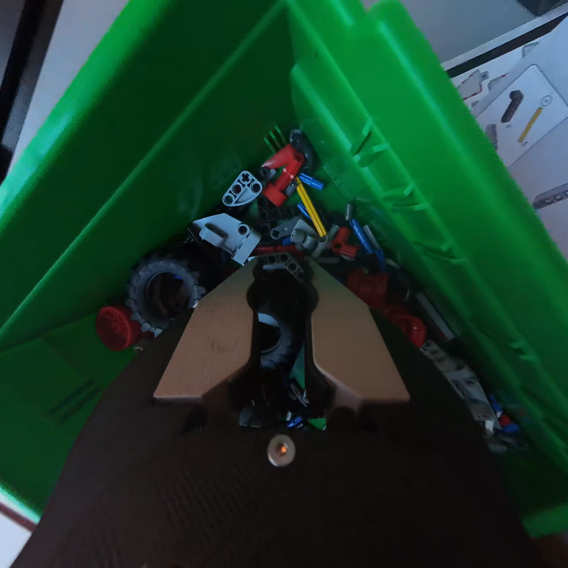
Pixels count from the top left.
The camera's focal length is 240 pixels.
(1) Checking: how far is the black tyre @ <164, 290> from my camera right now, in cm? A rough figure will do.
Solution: 16
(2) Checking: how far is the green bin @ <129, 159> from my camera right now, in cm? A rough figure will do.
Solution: 8
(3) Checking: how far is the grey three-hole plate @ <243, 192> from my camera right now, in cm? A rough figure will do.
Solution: 14
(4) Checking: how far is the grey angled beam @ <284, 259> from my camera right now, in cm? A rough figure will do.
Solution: 15
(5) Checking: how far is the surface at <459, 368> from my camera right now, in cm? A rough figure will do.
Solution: 14
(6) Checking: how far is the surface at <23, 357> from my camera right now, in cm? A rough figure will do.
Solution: 13
